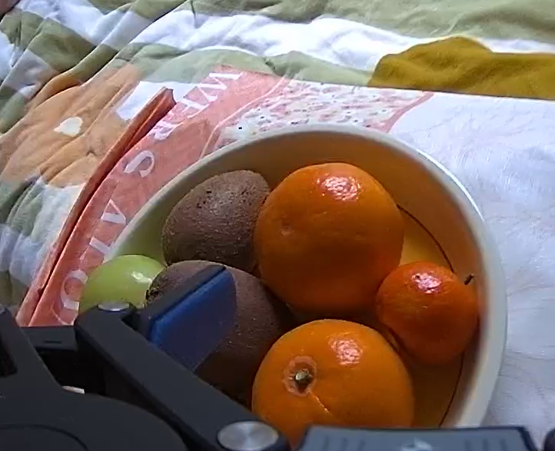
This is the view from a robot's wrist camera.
| the spot at (x=165, y=408) depth from viewpoint (cm) | 7.2 |
| measured distance the spot at (x=67, y=296) to the spot at (x=161, y=37) (cm) | 62.4 |
| farther-by the spot at (x=116, y=42) vs the spot at (x=67, y=296) (cm) | 55.9 |
| measured depth of the spot at (x=161, y=37) (cm) | 85.7 |
| further back: the spot at (x=4, y=256) or the spot at (x=343, y=66) | spot at (x=4, y=256) |
| sensor-to-spot at (x=221, y=236) distance (cm) | 24.9 |
